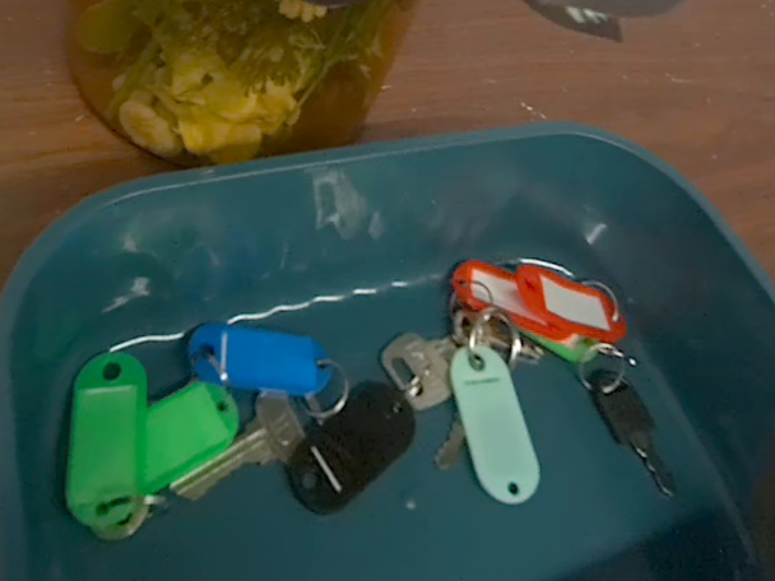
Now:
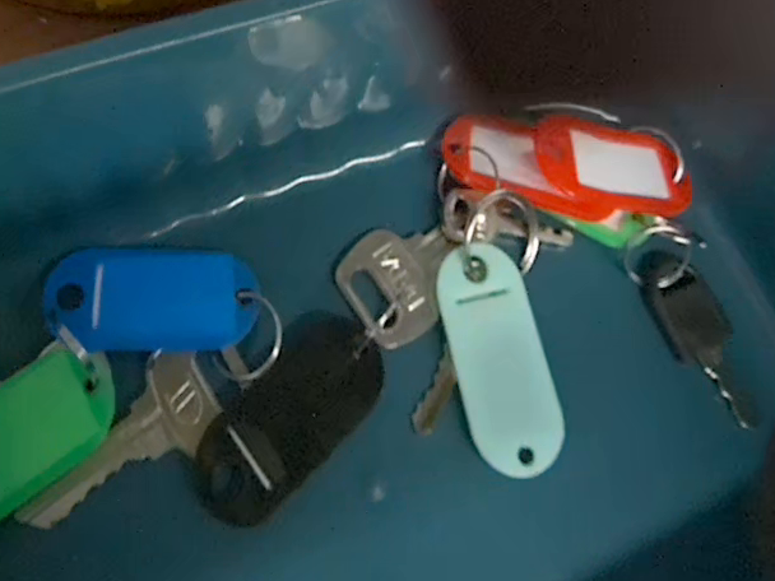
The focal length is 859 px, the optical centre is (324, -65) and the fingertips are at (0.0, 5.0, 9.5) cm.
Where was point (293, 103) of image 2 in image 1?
[357, 233]
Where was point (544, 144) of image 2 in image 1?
[523, 285]
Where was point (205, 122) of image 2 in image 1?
[299, 240]
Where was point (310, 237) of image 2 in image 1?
[362, 332]
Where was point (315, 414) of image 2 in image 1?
[369, 445]
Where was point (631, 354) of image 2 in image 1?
[585, 435]
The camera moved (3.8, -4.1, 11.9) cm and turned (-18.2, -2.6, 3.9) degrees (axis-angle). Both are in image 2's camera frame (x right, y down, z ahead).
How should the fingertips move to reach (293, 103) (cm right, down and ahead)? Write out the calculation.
Match in image 1: (357, 233)
Lens distortion: small, but non-square pixels can throw off triangulation
Depth ≈ 21.0 cm
Right of the camera ≈ -0.8 cm
Down from the camera ≈ 3.8 cm
From the fingertips = (right, down, depth) − fingertips = (-0.8, 3.8, 21.0) − (0.0, 5.0, 9.5) = (-0.8, -1.2, 11.5) cm
Between the fingers? no
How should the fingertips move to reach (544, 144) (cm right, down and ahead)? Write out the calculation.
Match in image 1: (523, 285)
Lens distortion: small, but non-square pixels can throw off triangulation
Depth ≈ 22.4 cm
Right of the camera ≈ 5.7 cm
Down from the camera ≈ 5.1 cm
From the fingertips = (right, down, depth) − fingertips = (5.7, 5.1, 22.4) − (0.0, 5.0, 9.5) = (5.7, 0.1, 12.9) cm
Between the fingers? no
